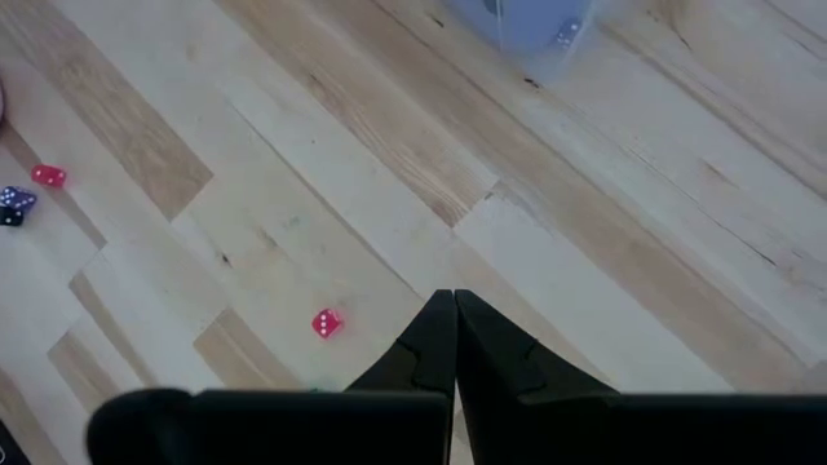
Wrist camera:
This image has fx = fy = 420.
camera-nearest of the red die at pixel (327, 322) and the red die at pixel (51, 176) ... The red die at pixel (327, 322)
